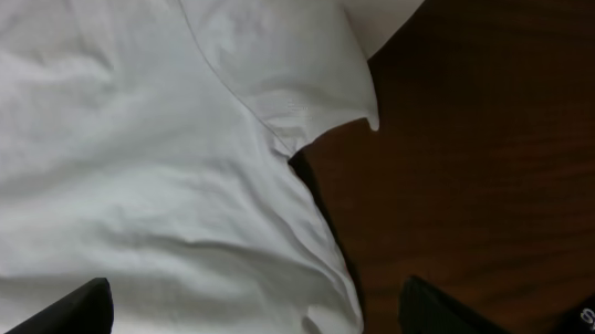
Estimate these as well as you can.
Operator: Along the gripper's axis, how far is the white T-shirt at pixel (112,187) ahead of the jaws?
Robot: roughly 7 inches
Operator: From the jaws, how far left or right is the white T-shirt at pixel (112,187)?
Robot: left: 4 inches
